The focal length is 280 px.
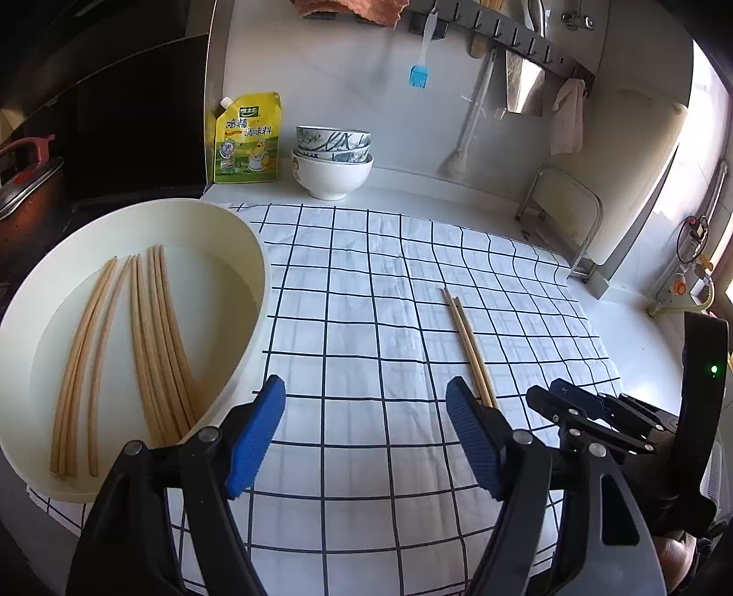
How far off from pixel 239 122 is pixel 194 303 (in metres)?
0.38

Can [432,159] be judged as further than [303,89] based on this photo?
Yes

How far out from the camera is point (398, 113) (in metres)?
0.43

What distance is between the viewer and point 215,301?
0.22m

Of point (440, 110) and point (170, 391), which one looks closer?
point (170, 391)

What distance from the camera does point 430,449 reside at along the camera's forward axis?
191mm

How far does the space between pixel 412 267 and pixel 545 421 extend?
0.24 m

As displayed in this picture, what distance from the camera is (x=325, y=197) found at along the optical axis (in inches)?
17.13

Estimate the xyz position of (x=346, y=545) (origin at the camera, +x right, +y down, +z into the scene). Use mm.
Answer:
(-13, 150, 130)

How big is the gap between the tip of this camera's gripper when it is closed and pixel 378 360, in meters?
0.11

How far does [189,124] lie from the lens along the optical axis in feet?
1.06

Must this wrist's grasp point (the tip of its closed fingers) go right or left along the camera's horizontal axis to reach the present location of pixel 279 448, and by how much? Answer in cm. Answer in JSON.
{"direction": "left", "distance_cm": 6.0}

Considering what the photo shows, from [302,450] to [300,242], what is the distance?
0.25m

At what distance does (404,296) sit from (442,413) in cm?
13.5

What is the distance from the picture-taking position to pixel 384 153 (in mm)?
483

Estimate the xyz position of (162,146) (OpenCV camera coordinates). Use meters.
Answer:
(-0.361, -0.286, 0.336)

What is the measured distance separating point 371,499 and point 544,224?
2.173ft

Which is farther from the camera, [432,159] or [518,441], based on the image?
[432,159]

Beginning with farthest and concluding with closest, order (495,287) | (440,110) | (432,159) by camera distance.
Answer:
(432,159), (440,110), (495,287)

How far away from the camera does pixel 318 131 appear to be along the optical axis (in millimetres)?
333

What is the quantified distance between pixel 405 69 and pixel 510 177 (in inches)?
12.56

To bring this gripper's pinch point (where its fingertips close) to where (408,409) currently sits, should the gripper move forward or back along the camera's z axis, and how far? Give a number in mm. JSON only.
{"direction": "forward", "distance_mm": 82}

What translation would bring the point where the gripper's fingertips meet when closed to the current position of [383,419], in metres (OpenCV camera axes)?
(0.013, 0.050, 0.071)

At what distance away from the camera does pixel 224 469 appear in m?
0.06

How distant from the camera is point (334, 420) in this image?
195mm

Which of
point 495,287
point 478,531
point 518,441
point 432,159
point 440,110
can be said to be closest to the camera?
point 518,441

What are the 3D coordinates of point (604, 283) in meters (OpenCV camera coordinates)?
(0.468, -0.048, 0.402)
